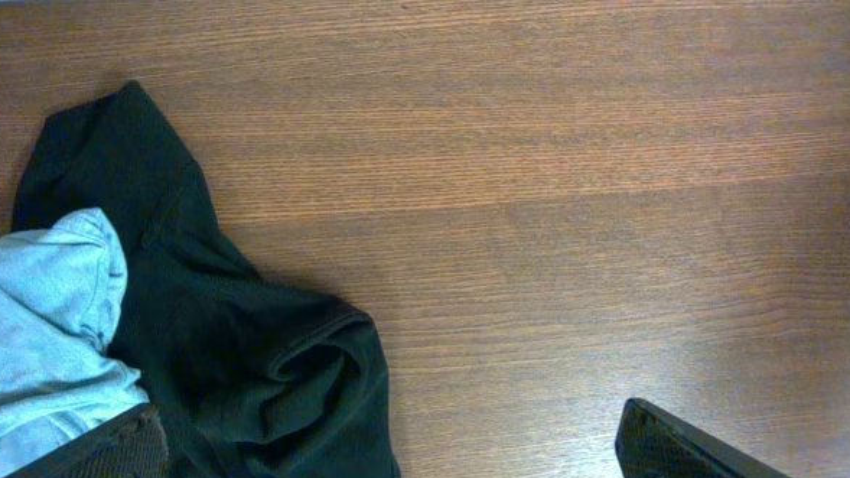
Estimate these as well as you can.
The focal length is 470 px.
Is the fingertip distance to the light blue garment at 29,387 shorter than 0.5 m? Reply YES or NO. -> YES
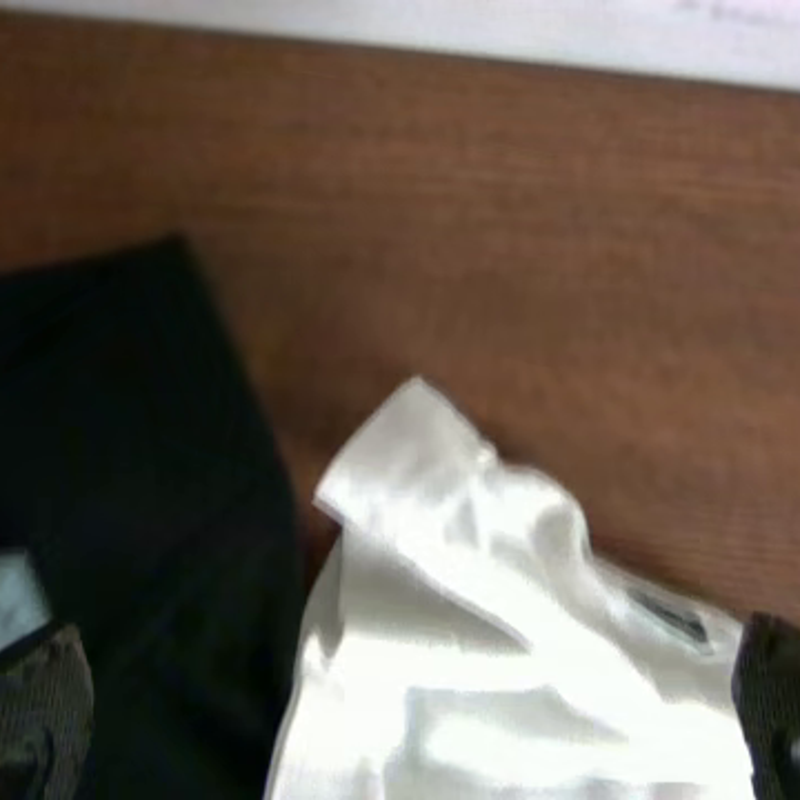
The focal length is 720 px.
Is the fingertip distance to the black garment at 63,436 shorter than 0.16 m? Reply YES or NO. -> YES
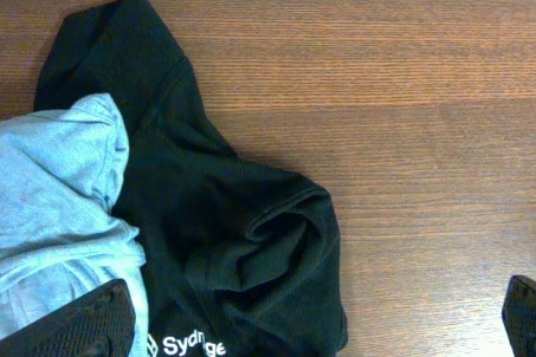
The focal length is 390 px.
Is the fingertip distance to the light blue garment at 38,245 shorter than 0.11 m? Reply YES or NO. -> NO
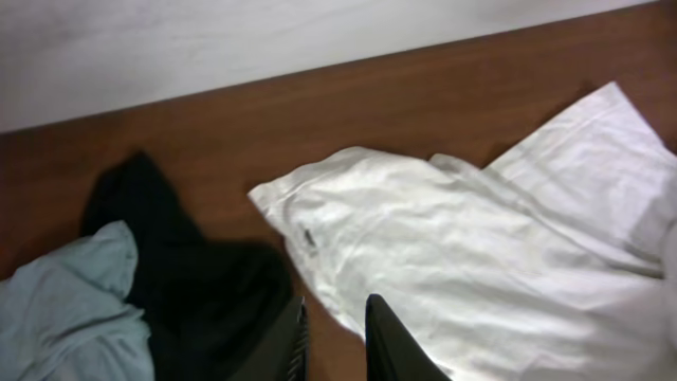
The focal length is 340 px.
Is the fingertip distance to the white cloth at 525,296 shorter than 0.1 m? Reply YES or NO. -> NO
